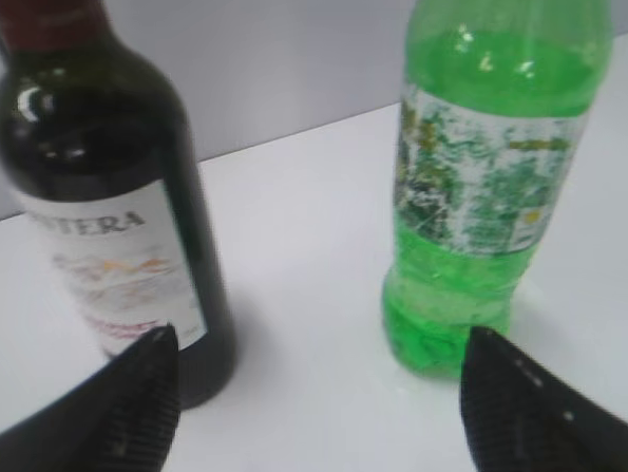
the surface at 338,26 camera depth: 38.8 centimetres
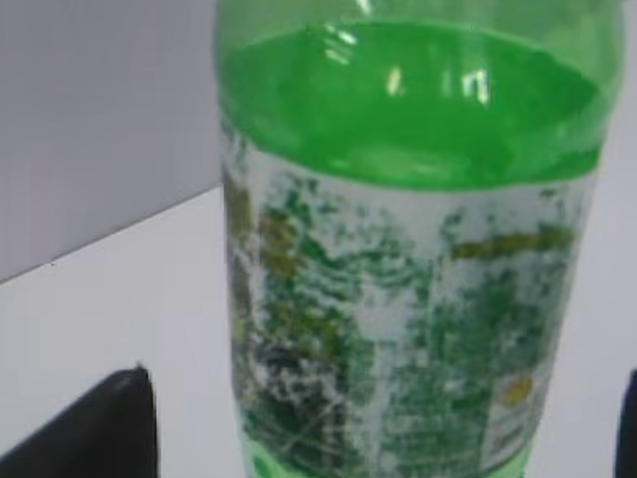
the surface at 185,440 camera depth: 26.0 centimetres
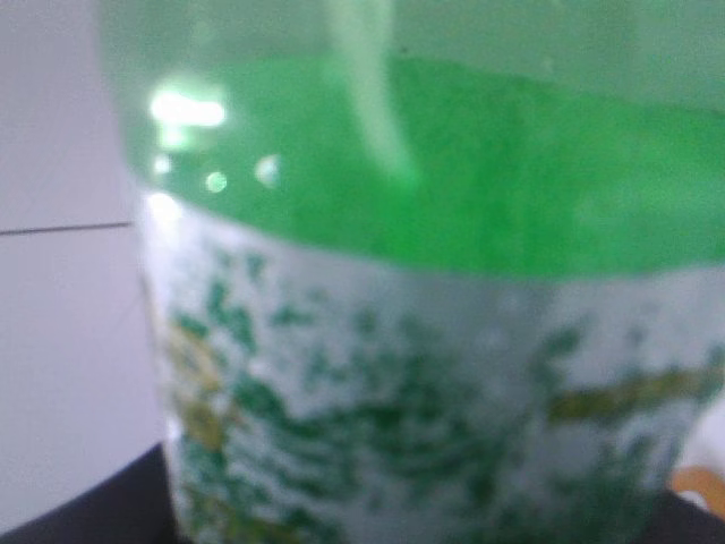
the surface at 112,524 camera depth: 6.4 centimetres
